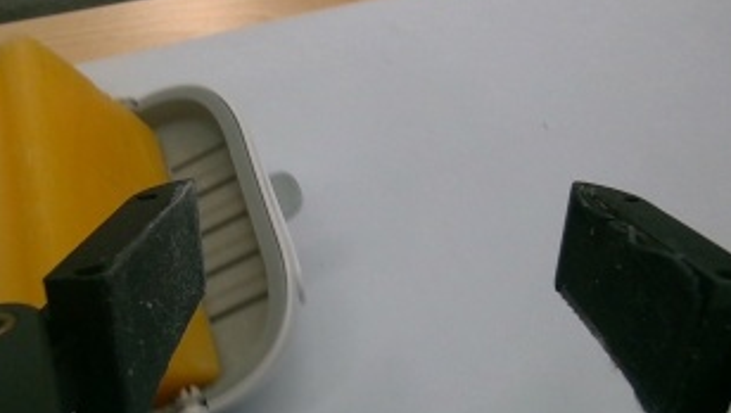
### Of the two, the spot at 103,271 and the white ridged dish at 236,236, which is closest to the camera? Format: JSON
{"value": "spot at 103,271"}

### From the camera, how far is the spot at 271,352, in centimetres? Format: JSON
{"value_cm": 16.8}

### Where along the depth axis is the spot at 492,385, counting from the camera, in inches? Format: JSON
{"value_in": 8.9}

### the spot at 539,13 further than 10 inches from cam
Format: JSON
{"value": true}

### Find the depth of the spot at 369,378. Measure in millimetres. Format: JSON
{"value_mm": 216}

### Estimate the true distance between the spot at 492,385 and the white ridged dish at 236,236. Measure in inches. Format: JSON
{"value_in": 5.1}

